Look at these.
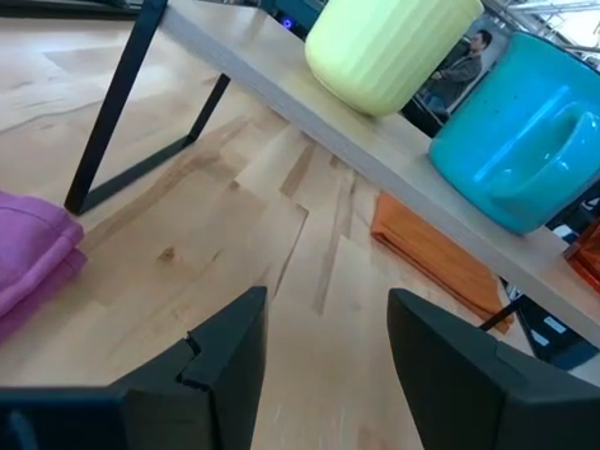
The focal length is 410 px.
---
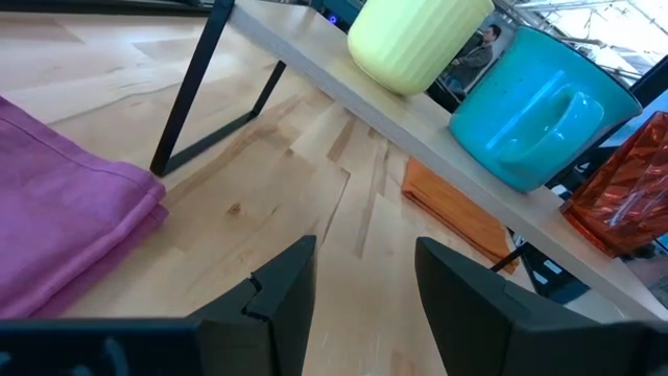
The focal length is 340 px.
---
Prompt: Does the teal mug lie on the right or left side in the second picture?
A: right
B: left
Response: A

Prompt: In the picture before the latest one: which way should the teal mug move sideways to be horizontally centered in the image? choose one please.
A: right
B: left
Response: B

